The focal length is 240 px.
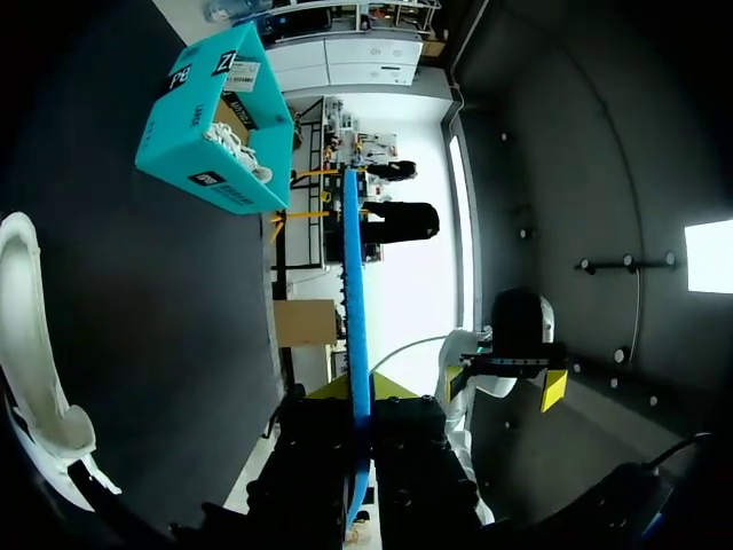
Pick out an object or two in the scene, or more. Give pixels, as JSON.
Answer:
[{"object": "sneaker", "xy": [233, 148]}, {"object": "insole", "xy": [356, 298]}]

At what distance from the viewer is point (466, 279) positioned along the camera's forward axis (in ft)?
9.752

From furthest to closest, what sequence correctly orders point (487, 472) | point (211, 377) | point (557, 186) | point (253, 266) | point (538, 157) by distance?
1. point (487, 472)
2. point (538, 157)
3. point (557, 186)
4. point (253, 266)
5. point (211, 377)

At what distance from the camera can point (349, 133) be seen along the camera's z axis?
3.091m

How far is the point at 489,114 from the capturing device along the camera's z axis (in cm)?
278.6

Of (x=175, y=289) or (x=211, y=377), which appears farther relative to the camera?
(x=211, y=377)

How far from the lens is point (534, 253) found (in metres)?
2.540

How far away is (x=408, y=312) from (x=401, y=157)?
223.2cm

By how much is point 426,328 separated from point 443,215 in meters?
1.608

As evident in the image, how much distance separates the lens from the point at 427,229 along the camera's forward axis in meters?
2.124

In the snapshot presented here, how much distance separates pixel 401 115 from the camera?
121.06 inches

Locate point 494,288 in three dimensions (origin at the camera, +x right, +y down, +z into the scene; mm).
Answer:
(1747, 96, 2924)

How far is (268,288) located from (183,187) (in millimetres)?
556

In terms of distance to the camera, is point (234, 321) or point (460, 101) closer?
point (234, 321)

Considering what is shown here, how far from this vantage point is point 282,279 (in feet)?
10.175

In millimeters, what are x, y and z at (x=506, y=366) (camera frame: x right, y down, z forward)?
(167, 100, 235)

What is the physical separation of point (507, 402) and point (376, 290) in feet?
8.781

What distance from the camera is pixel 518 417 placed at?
2556 mm
